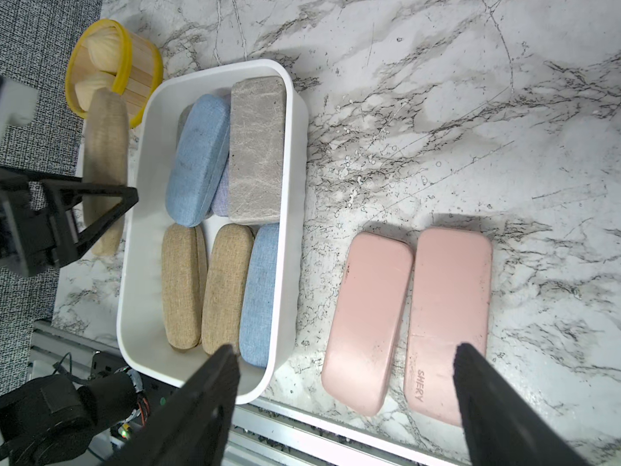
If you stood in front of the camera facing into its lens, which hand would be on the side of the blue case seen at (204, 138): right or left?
right
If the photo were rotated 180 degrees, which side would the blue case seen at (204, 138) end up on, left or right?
right
